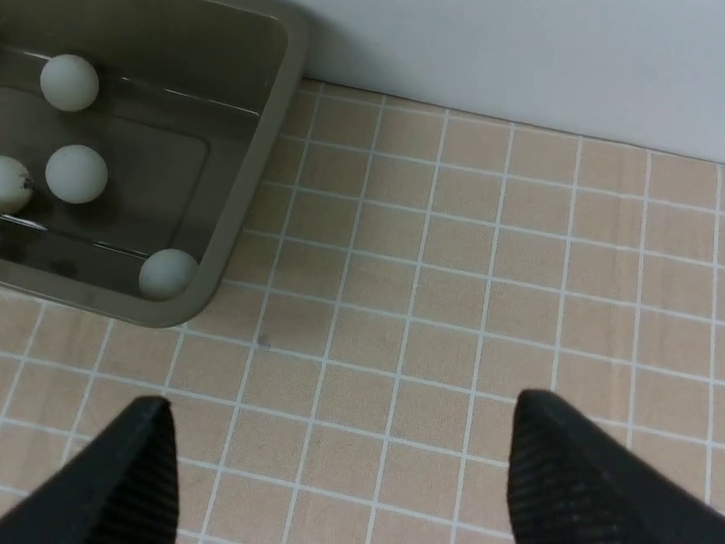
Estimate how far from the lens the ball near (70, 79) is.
Approximately 55.5 cm.
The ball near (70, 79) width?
Approximately 4.0 cm.
